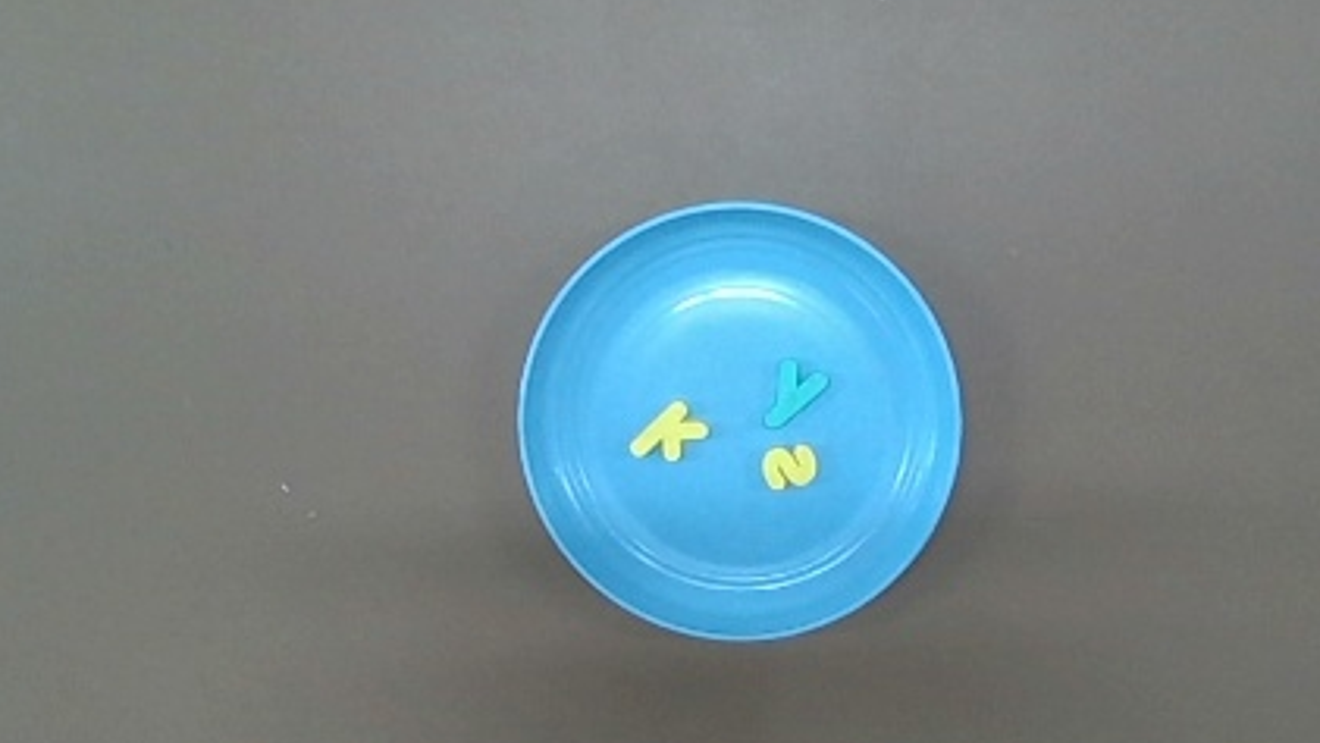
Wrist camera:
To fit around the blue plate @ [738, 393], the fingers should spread 197 mm.
